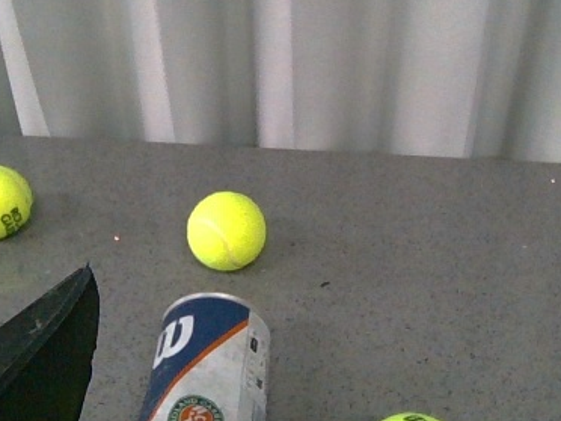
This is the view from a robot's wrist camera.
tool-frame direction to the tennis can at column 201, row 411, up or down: down
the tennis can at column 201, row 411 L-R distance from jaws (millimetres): 57 to the left
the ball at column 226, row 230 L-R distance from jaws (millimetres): 62 to the left
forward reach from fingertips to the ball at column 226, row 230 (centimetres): 32.6
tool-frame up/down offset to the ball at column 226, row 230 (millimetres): 234 down
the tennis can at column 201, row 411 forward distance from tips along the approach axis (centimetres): 13.8
